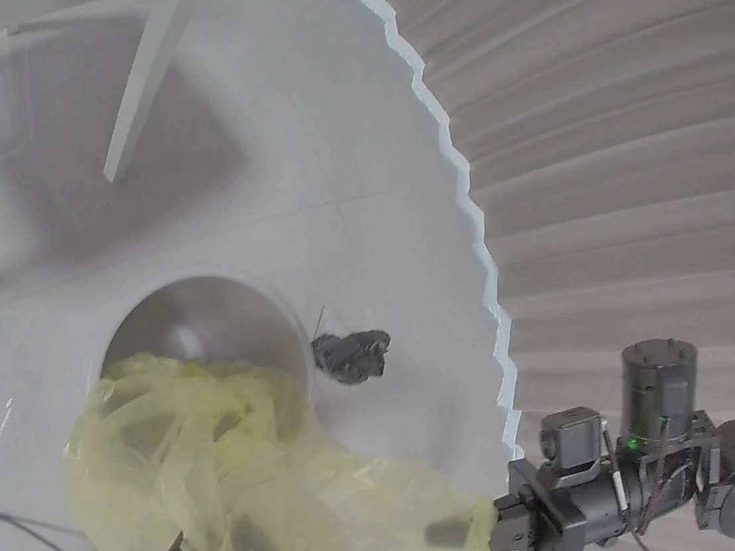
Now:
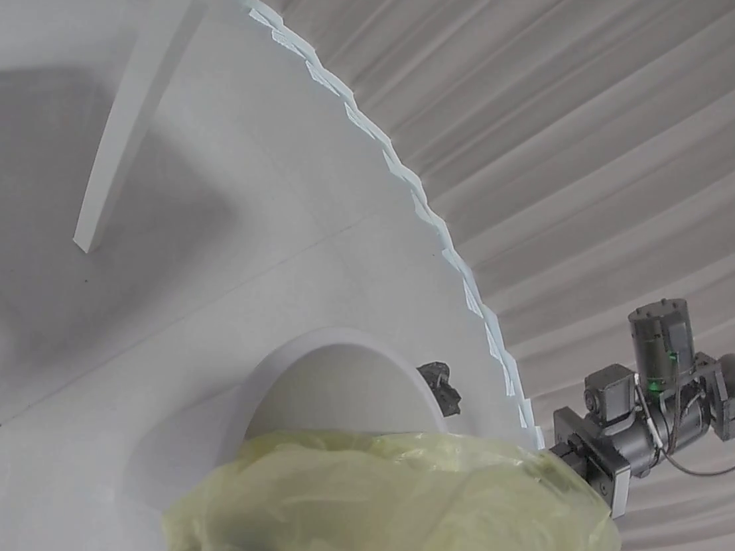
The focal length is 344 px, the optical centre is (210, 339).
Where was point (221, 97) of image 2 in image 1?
[270, 54]
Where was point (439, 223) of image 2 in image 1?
[476, 213]
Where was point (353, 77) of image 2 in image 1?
[428, 49]
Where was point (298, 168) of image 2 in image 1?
[330, 131]
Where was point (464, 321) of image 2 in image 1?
[471, 315]
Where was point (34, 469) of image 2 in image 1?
[43, 329]
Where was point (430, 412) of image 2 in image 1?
[289, 344]
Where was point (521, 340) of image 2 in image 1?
[528, 351]
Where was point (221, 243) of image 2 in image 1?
[227, 189]
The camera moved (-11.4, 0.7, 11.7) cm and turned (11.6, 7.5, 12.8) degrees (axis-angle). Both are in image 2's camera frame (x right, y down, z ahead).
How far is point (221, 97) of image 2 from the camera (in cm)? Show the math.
Match in image 1: (270, 54)
Lens distortion: too large to triangulate
Depth ≈ 66.1 cm
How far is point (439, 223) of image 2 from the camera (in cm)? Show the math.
Match in image 1: (476, 213)
Lens distortion: too large to triangulate
Depth ≈ 104.5 cm
